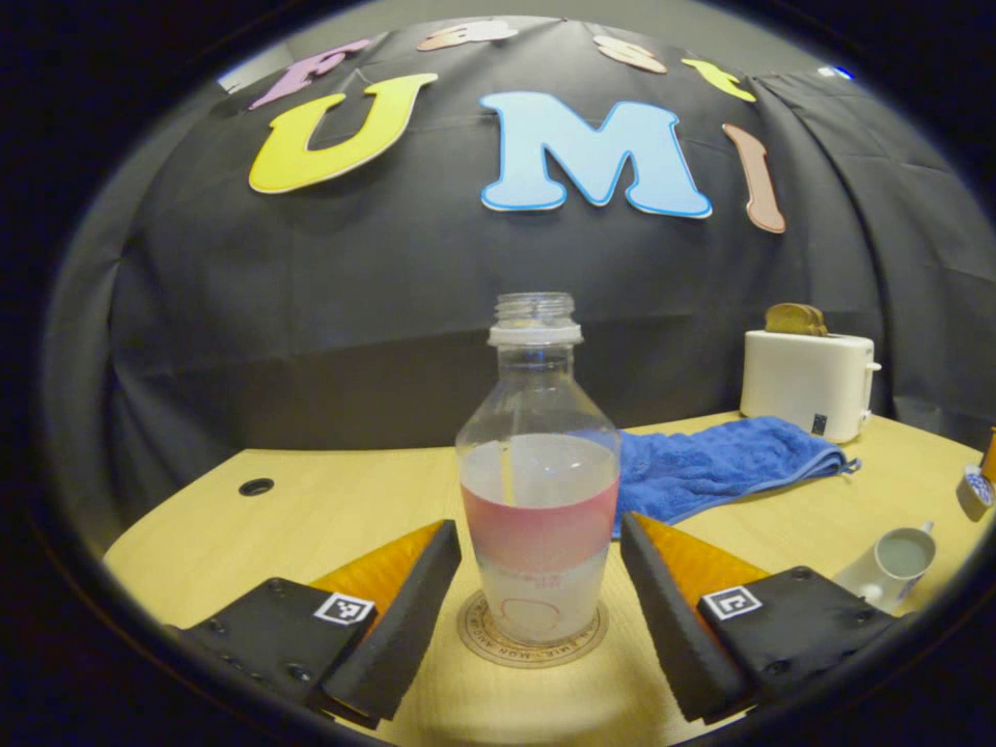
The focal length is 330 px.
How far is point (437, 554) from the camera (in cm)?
10.7
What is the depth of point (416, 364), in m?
0.432
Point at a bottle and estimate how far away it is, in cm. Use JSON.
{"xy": [537, 439], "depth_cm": 10.0}
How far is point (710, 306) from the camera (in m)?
0.489
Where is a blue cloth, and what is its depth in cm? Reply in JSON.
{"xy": [685, 473], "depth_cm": 30.9}
